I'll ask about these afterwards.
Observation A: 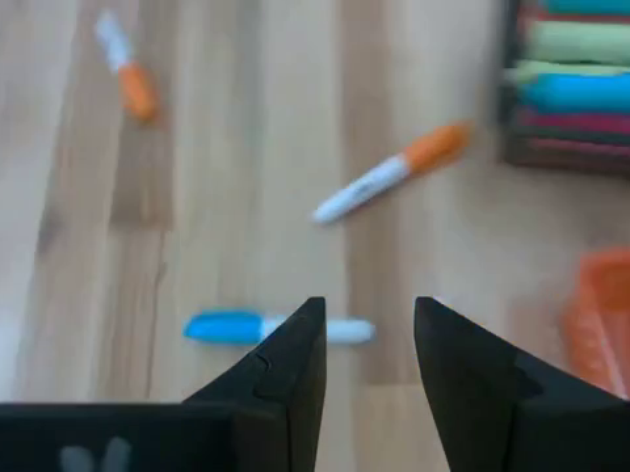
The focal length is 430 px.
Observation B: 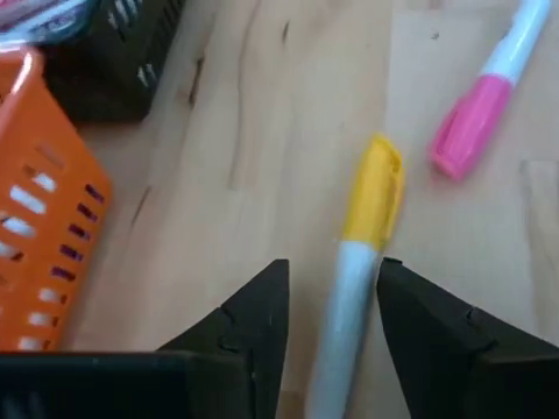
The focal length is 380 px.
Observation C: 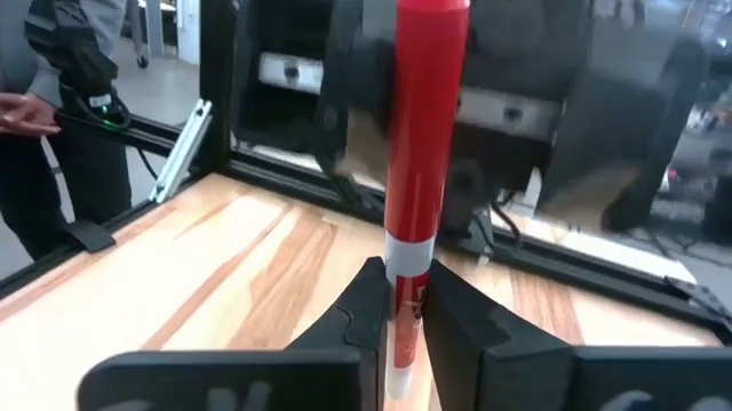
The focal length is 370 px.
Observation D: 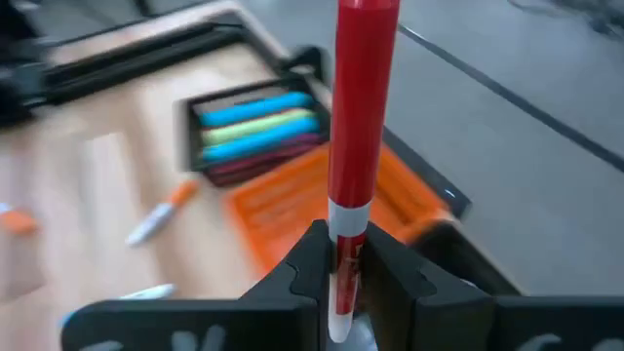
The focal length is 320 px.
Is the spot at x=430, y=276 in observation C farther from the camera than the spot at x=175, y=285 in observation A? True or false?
false

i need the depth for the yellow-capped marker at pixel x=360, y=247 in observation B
4 inches

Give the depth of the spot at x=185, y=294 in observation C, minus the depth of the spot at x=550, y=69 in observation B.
9 inches

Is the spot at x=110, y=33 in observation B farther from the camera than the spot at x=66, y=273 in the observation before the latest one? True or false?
false

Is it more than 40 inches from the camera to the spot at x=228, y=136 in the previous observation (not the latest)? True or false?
false

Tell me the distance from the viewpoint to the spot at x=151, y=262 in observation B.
5 inches

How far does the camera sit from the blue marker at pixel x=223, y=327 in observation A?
8 inches

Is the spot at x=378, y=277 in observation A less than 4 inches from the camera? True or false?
false

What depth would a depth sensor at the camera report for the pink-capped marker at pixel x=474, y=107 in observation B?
5 inches

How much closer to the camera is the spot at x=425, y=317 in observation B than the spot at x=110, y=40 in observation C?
21 inches

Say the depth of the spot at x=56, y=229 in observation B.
5 inches

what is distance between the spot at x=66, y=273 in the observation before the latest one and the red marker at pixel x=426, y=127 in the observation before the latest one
16 inches

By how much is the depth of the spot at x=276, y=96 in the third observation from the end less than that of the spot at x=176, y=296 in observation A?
3 inches

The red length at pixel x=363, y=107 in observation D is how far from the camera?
3 inches

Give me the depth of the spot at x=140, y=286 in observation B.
5 inches

